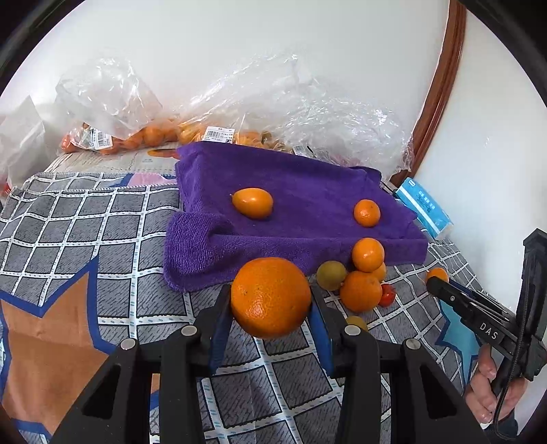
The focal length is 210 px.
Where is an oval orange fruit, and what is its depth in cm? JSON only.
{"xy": [270, 299], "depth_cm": 9.2}
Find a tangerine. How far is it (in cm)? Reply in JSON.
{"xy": [365, 210], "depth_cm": 27.7}
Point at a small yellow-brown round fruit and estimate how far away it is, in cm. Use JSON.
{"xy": [331, 272], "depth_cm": 17.4}
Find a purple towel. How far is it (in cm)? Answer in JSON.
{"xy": [312, 227], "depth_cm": 24.5}
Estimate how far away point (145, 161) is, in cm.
25.9
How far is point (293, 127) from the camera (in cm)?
36.3
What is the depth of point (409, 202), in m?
0.41
